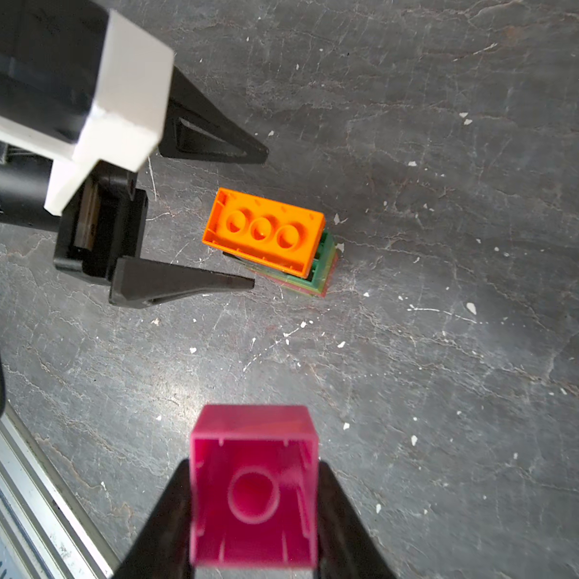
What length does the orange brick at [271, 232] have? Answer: Measured along its longest side, the orange brick at [271, 232] is about 6.4 cm.
